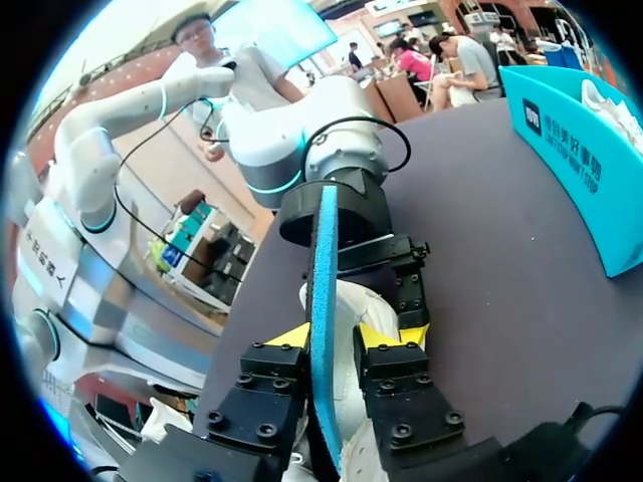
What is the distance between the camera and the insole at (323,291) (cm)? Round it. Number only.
9

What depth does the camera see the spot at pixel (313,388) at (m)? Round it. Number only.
0.08

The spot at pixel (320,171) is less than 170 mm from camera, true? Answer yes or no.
No

